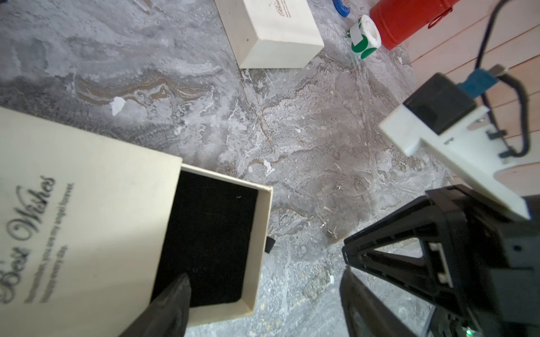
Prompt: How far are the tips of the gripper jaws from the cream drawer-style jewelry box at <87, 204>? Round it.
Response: 3 inches

